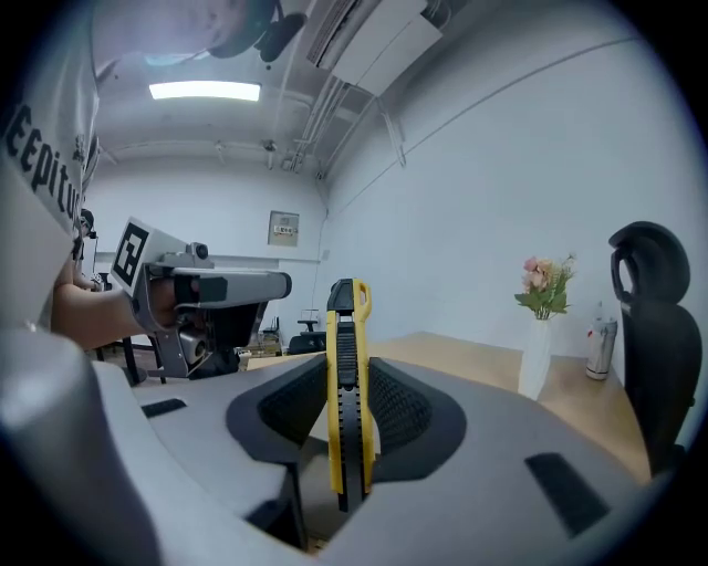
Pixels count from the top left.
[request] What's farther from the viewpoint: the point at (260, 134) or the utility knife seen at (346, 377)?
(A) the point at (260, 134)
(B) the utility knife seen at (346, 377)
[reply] A
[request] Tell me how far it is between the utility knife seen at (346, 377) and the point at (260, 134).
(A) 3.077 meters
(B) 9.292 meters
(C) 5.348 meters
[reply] A
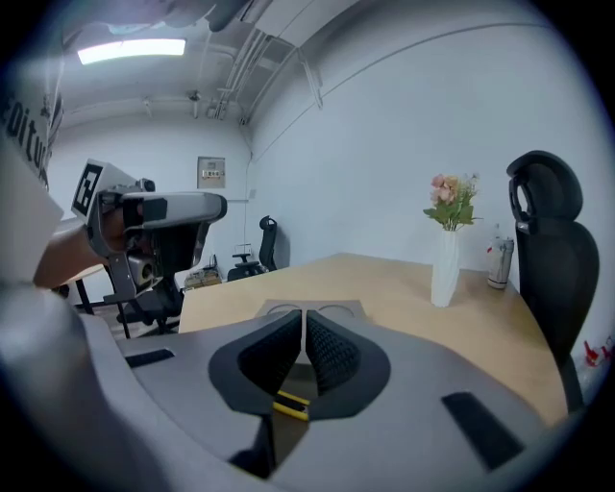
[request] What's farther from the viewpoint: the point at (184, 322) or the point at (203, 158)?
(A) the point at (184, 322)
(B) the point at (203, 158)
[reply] B
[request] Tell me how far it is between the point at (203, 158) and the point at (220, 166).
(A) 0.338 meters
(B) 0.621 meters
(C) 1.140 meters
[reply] A
